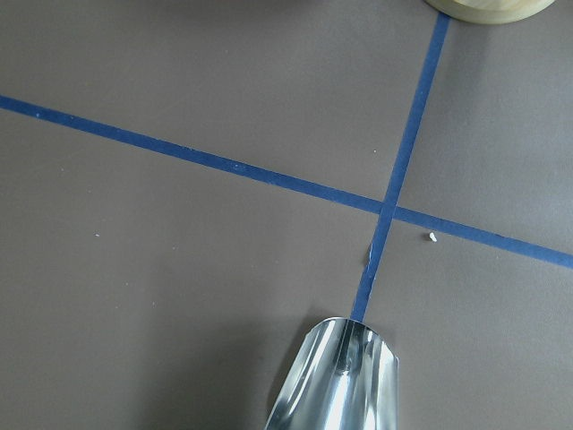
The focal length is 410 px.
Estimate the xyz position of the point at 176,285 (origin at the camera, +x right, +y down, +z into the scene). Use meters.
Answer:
(-0.088, 0.057, 0.329)

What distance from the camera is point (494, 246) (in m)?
0.322

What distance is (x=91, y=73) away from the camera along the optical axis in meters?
0.332

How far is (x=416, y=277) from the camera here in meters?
0.323

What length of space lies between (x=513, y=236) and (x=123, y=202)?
30.8 cm

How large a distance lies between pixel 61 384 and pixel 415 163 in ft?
1.089

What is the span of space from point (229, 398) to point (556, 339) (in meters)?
0.259

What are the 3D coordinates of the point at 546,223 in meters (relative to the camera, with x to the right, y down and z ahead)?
(0.201, 0.008, 0.321)

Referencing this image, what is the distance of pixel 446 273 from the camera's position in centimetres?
32.3

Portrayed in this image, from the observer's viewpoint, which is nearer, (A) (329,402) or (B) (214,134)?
(A) (329,402)

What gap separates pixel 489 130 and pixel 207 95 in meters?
0.224

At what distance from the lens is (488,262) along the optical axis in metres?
0.322

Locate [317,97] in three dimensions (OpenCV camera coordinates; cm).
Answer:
(2.4, -9.2, 32.8)

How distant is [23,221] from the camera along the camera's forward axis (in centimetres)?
33.2

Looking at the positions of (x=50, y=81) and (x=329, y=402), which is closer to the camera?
(x=329, y=402)

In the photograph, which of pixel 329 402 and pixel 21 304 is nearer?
pixel 329 402

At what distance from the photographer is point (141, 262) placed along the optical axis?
0.330 meters

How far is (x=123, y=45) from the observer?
33.2 cm

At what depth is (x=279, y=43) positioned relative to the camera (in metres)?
0.329

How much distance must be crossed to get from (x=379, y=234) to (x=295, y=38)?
0.168 metres

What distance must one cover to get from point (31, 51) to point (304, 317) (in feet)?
1.007
